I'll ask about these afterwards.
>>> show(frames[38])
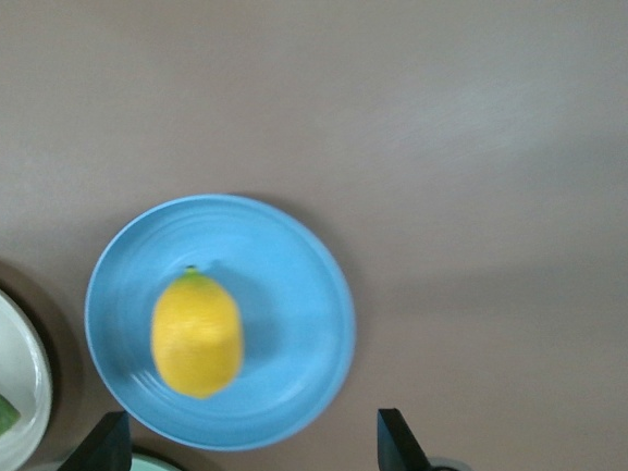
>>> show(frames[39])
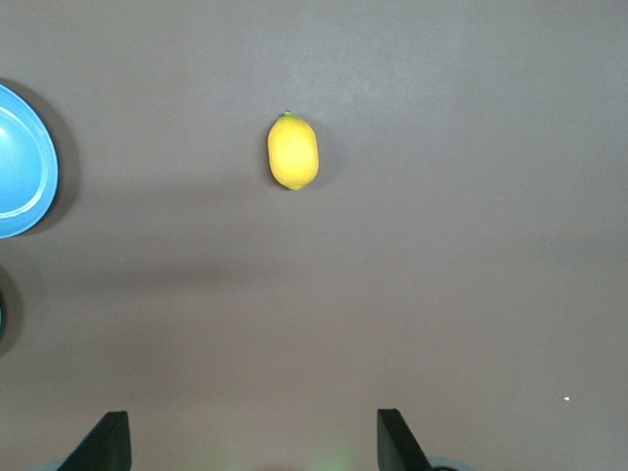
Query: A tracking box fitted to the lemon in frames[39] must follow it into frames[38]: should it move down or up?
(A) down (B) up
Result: A
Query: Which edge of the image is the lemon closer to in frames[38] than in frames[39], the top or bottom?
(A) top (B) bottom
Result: B
